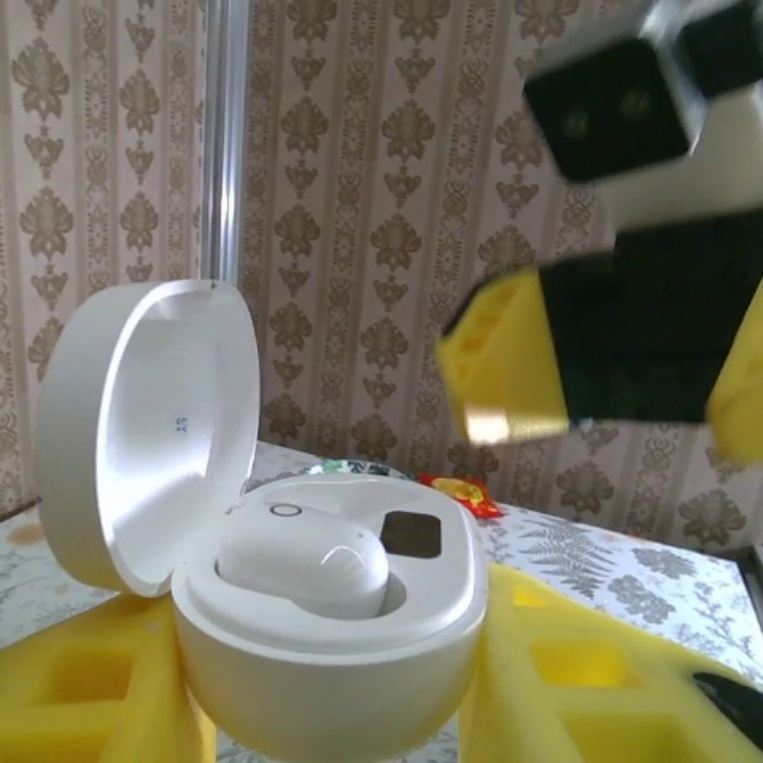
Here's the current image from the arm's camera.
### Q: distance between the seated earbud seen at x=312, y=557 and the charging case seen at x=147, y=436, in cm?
3.2 cm.

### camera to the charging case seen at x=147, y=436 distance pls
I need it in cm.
8.7 cm.

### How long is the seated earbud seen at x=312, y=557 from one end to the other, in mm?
21 mm.

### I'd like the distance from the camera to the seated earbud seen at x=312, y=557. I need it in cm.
6.8 cm.

